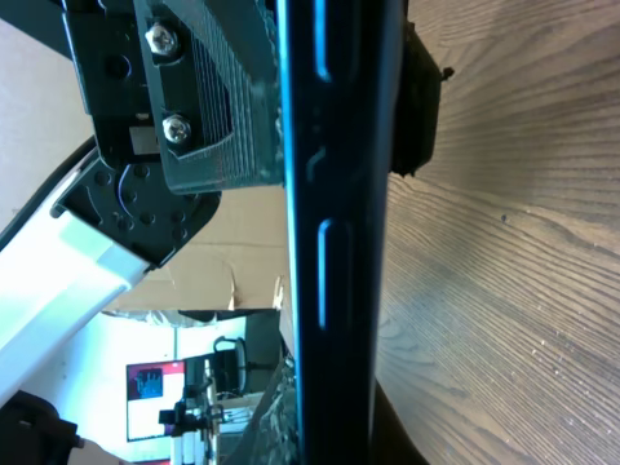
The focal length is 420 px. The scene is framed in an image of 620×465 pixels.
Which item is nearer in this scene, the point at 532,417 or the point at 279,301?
the point at 532,417

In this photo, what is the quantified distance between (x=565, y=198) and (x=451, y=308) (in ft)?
0.48

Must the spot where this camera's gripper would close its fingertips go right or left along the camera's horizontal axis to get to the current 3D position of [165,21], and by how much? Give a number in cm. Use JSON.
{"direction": "left", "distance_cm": 4.2}

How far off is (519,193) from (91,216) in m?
0.27

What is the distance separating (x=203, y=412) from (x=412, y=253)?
2356 mm

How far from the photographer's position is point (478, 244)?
0.33m

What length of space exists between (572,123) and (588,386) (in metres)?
0.16

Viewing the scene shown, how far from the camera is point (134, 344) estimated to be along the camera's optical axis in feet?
11.27

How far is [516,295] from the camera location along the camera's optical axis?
28.7cm

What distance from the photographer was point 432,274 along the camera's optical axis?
389 millimetres

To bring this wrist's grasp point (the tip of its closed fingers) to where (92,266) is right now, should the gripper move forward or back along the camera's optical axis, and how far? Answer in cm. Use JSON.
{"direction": "forward", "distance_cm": 11.8}

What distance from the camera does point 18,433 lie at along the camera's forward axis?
0.974ft

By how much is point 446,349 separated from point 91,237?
0.29m

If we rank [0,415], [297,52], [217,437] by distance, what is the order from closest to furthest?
[297,52] → [0,415] → [217,437]

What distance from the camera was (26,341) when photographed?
0.751 feet

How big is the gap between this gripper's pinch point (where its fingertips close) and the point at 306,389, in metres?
0.04

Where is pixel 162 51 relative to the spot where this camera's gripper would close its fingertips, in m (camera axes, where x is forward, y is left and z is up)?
(0.010, 0.043, 0.079)

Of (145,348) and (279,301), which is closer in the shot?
(279,301)

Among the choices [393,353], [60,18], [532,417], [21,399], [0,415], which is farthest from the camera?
[393,353]

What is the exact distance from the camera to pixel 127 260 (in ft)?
0.70

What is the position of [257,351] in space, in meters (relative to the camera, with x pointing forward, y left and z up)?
(3.418, 0.412, -0.963)

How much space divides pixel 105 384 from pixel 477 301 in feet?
12.01

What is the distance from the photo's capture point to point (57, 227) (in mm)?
206

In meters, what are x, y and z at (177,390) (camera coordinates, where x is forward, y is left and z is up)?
(2.589, 0.792, -0.955)

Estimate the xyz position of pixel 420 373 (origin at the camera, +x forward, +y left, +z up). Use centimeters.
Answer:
(40.4, -10.9, -13.9)

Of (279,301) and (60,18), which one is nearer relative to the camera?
(60,18)

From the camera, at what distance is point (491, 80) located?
31.5 cm
